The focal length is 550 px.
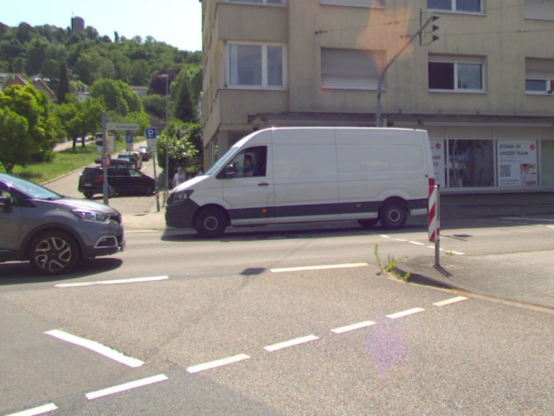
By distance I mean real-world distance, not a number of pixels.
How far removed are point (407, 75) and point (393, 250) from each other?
38.9 ft

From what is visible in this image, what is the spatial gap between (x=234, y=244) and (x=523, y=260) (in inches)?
217

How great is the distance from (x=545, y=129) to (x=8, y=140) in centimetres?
3229

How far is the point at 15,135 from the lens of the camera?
36443 mm

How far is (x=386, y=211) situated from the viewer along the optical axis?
13325 millimetres

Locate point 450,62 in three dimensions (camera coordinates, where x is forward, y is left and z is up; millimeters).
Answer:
(20234, -6709, 5439)

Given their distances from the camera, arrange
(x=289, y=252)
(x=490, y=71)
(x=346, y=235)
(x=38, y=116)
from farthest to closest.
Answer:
(x=38, y=116)
(x=490, y=71)
(x=346, y=235)
(x=289, y=252)

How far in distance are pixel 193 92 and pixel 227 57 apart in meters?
56.8

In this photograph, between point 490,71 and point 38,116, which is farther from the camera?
point 38,116

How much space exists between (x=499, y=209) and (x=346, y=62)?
760 cm

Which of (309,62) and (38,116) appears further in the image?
(38,116)

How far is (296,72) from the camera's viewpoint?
19063 millimetres

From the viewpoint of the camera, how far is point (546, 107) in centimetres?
2078

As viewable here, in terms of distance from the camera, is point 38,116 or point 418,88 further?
point 38,116

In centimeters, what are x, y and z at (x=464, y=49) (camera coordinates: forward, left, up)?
(2011, -721, 591)

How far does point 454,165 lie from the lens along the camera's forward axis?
13736mm

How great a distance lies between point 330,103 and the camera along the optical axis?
19308 millimetres

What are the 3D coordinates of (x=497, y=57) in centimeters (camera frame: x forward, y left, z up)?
(2037, -867, 570)

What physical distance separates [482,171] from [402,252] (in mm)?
18362

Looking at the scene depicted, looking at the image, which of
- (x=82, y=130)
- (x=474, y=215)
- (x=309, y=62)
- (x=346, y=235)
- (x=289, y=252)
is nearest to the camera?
(x=289, y=252)

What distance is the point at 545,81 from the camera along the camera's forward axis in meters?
21.1

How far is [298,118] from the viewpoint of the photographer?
17.8 m

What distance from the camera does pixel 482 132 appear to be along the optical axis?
65.5 feet
